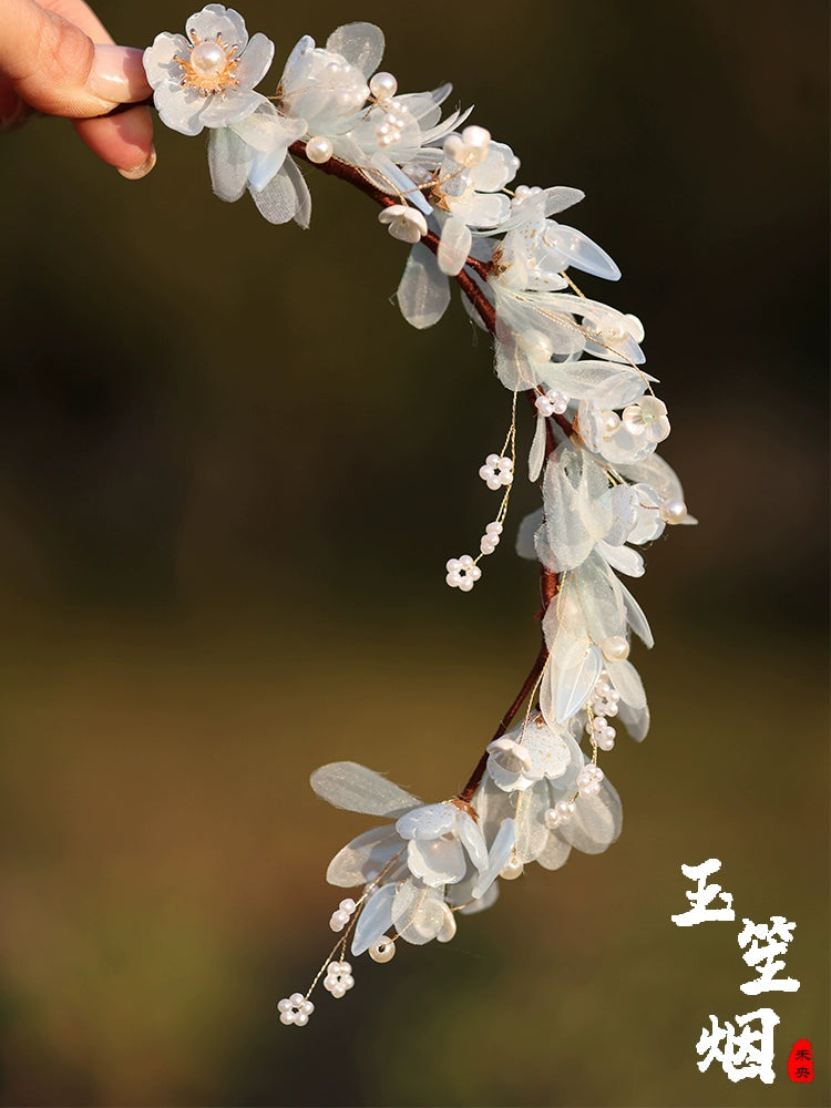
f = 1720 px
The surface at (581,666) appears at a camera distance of forty-eight centimetres.
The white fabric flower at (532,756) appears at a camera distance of forty-seven centimetres.
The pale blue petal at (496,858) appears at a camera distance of forty-six centimetres.
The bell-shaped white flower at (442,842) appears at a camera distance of forty-eight centimetres.
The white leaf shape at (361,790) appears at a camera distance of fifty centimetres.
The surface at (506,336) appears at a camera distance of forty-seven centimetres.
